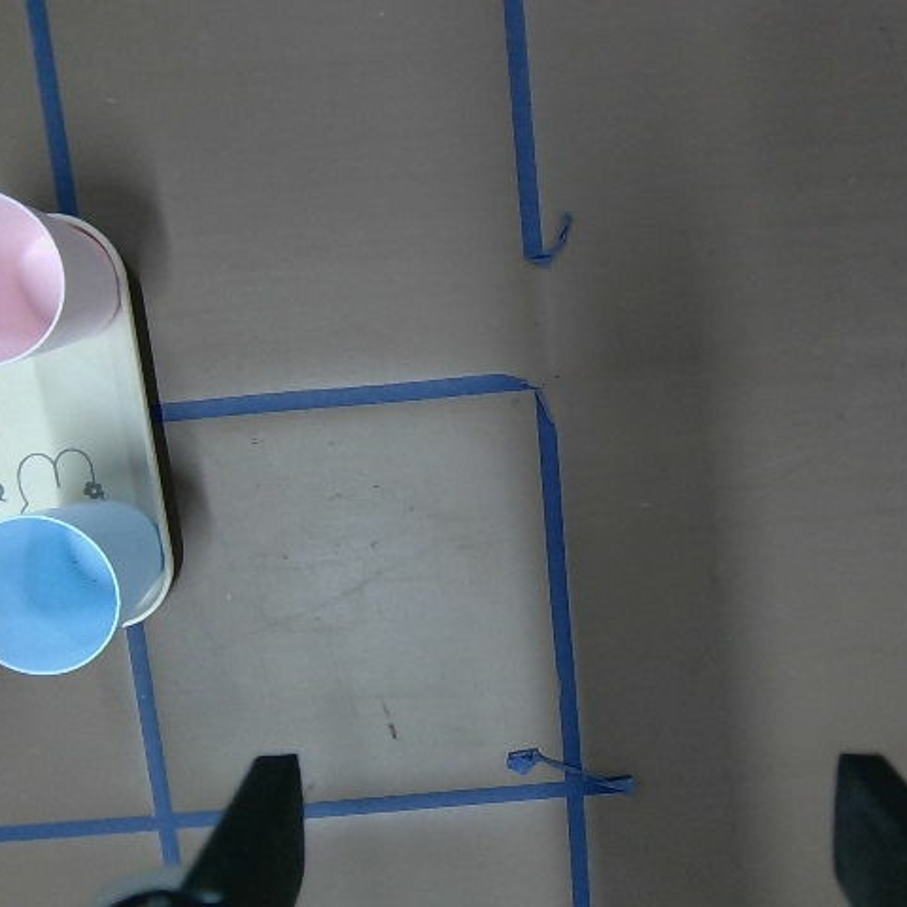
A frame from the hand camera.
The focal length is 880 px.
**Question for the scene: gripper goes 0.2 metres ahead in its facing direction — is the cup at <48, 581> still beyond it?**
yep

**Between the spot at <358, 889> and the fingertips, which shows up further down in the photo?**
the spot at <358, 889>

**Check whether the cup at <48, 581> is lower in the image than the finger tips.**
nope

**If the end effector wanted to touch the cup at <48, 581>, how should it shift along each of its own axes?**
left 0.258 metres, then down 0.042 metres, then forward 0.296 metres

